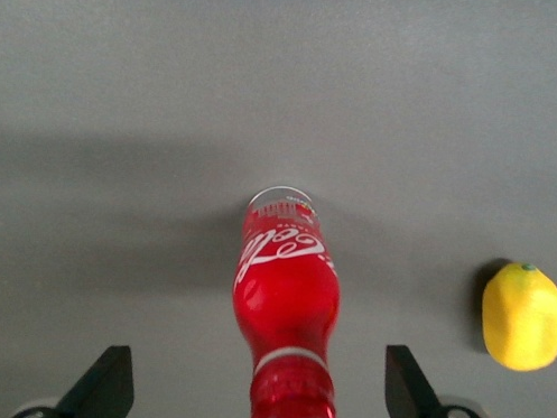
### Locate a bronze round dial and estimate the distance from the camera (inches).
I can't find the bronze round dial in this picture.

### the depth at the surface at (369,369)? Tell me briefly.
It's 14 inches away.

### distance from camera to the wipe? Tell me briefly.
There isn't a wipe in this view.

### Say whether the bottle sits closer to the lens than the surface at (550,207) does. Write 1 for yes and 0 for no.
1

